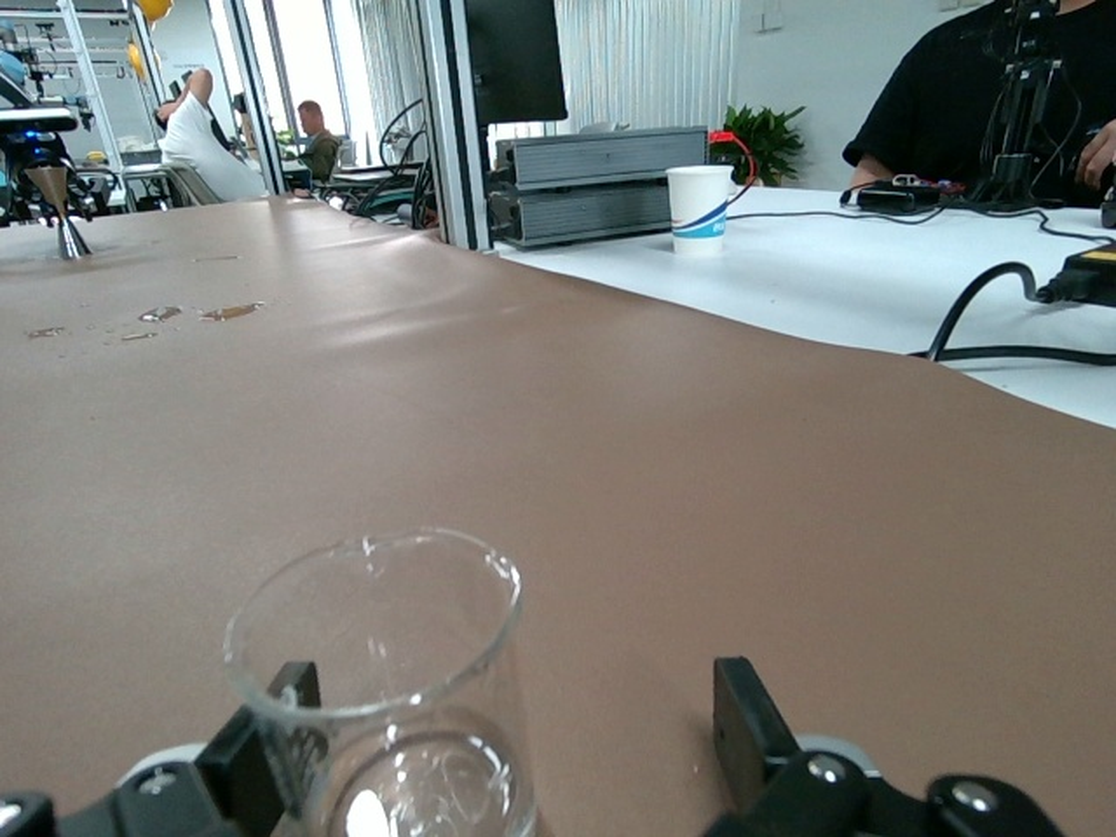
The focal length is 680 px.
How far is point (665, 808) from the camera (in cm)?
13.8
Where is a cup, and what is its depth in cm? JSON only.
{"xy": [412, 745], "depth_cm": 13.9}
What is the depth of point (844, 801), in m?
0.096
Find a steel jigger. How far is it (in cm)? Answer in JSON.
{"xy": [72, 251], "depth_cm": 92.0}
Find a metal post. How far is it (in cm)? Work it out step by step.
Location: (466, 222)
Opposite edges: (428, 128), (476, 121)
Apparent size = √((476 − 428)² + (128 − 121)²) = 49 px
Physical size ≈ 4.8 cm
Distance = focal length × physical size ÷ apparent size = 680 × 4.8 ÷ 49 = 66.6 cm
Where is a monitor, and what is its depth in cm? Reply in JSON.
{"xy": [513, 34], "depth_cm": 104.7}
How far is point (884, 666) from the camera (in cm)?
16.8
